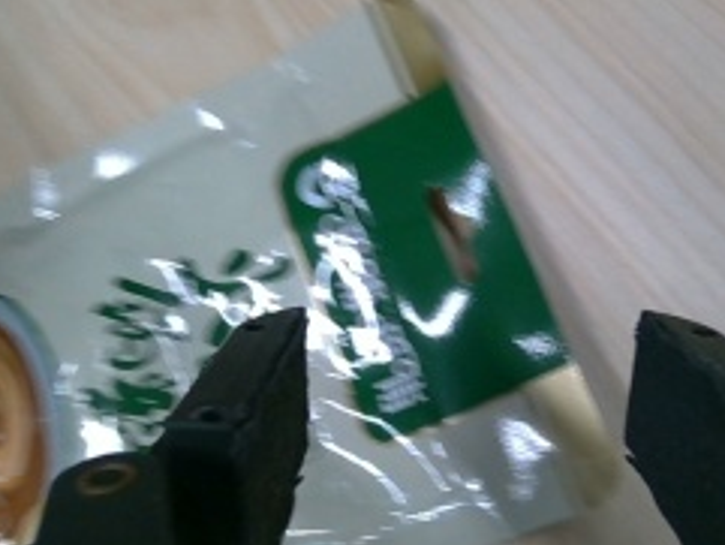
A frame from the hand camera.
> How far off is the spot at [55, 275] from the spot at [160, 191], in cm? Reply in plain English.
A straight line from the spot at [160, 191] to the spot at [55, 275] would be 4 cm long.
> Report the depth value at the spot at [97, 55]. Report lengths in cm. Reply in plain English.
Looking through the camera, the spot at [97, 55] is about 20 cm away.
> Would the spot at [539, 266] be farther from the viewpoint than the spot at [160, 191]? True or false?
false
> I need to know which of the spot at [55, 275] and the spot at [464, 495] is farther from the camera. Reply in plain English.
Of the spot at [55, 275] and the spot at [464, 495], the one sitting further away is the spot at [55, 275].
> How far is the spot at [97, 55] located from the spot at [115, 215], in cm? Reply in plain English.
The segment joining the spot at [97, 55] and the spot at [115, 215] has a length of 5 cm.
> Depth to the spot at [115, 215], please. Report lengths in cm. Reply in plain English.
Measured from the camera, the spot at [115, 215] is 18 cm away.
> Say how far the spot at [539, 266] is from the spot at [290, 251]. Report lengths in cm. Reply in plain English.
From the spot at [539, 266] to the spot at [290, 251] it is 6 cm.
